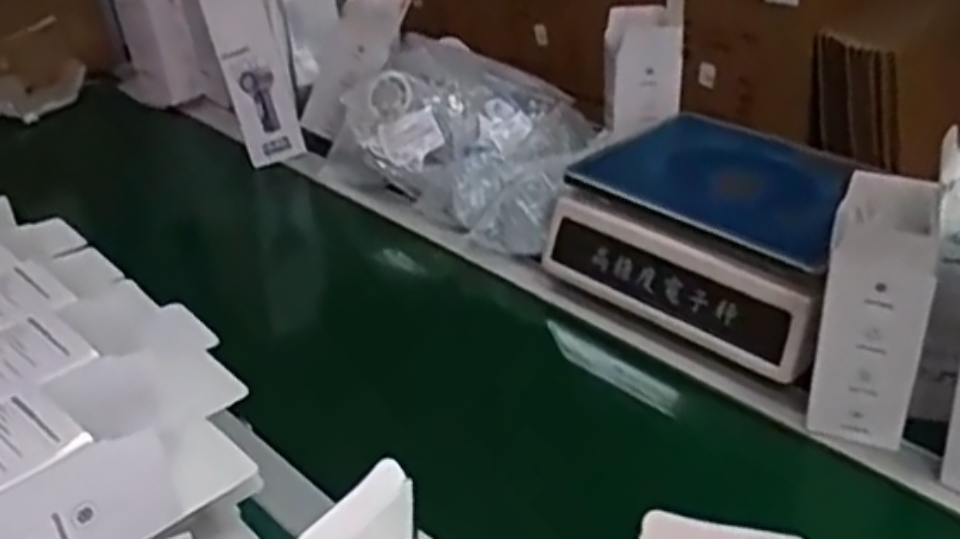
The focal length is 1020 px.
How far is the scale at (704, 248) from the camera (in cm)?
94.0
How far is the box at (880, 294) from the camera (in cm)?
77.1
